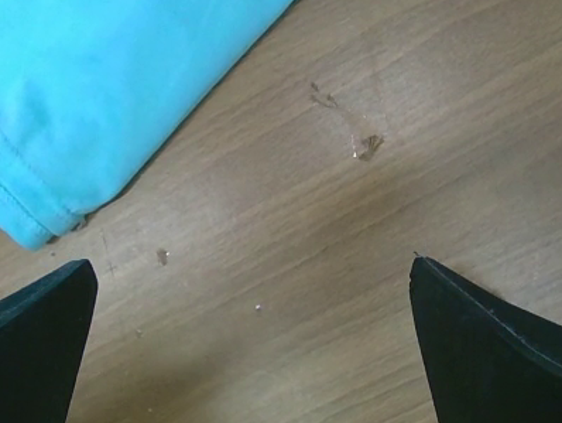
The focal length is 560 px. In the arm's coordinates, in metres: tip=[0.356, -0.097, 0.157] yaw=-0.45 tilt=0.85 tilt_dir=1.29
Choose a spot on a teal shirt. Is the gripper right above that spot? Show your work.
Teal shirt: at (28, 16)
Spot straight below the gripper: (311, 226)
Offset right in the image ≈ -0.146 m
Offset up in the image ≈ 0.112 m
Image right, in the arm's axes = (cos(yaw), sin(yaw)) = (cos(-0.45), sin(-0.45)) = (0.900, -0.435)
Image up, in the arm's axes = (-sin(yaw), cos(yaw)) = (0.435, 0.900)
Move = offset right × image right + offset up × image up = -0.146 × (0.900, -0.435) + 0.112 × (0.435, 0.900) = (-0.083, 0.164) m
Goal = tip + move = (0.356, -0.097) + (-0.083, 0.164) = (0.273, 0.067) m
Length of the move = √((-0.083)² + 0.164²) = 0.184 m
Lined up (within 0.02 m)? 0.184 ≥ 0.02, so no
